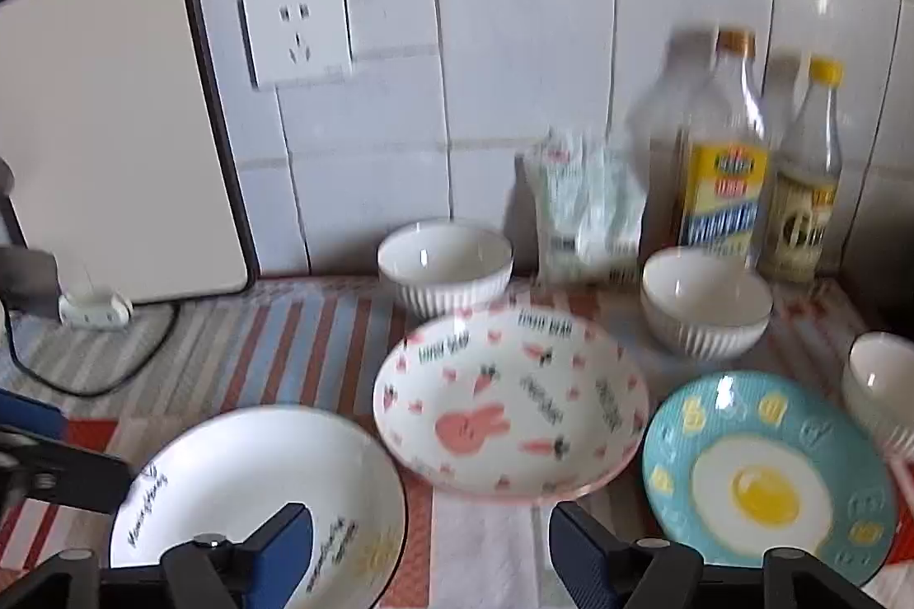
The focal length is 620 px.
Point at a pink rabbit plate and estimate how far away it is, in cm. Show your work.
Pixel: (527, 404)
Edge pixels: (375, 383), (647, 421)
Size in the image = √((647 - 375)² + (421 - 383)²) = 275 px
Physical size ≈ 19.8 cm
Distance = focal length × physical size / size in the image = 620 × 19.8 / 275 = 44.6 cm
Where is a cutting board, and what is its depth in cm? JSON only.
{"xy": [87, 69], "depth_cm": 44.8}
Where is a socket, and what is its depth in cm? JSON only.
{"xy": [297, 39], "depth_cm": 46.1}
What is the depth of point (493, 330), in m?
0.505
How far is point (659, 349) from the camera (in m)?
0.502
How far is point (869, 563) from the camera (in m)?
0.305
